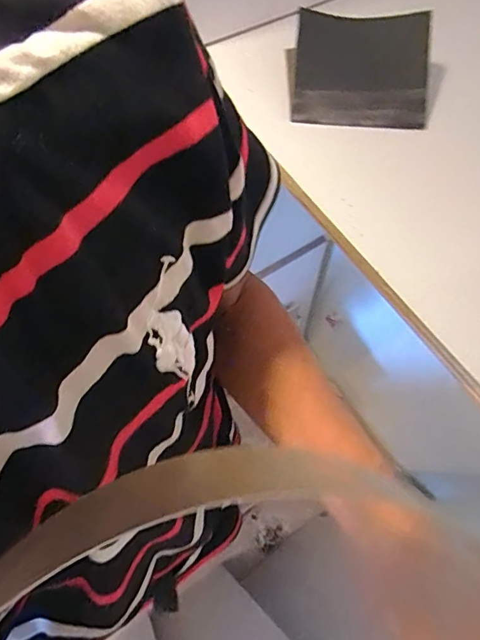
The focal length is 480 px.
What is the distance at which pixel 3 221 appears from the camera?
0.468 ft

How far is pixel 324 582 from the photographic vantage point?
3.834 ft

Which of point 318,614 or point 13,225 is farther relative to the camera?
point 318,614

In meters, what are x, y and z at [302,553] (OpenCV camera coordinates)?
(0.147, 0.553, 1.228)

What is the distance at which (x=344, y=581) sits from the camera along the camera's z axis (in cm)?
113.8

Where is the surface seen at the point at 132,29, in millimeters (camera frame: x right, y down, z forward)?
(-41, -112, 173)

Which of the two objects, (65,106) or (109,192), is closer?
(65,106)

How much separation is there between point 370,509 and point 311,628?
104.4cm

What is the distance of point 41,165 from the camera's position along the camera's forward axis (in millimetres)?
150

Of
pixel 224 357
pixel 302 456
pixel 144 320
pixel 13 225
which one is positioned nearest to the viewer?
pixel 13 225

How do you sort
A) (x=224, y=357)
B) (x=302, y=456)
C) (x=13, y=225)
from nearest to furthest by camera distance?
(x=13, y=225)
(x=302, y=456)
(x=224, y=357)

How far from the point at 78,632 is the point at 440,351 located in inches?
13.14

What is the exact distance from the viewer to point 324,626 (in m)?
1.120

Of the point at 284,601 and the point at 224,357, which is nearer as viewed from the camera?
the point at 224,357

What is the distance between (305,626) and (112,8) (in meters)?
1.262

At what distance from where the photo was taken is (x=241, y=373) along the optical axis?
13.84 inches

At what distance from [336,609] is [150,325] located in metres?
1.138

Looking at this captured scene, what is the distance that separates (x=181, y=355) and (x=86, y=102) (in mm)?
124

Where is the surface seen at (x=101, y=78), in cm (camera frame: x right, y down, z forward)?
(-5.0, -8.8, 16.4)

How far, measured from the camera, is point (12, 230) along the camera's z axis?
14.6cm

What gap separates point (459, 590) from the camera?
221mm

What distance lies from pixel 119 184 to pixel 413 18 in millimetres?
424

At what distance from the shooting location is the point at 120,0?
0.553 ft
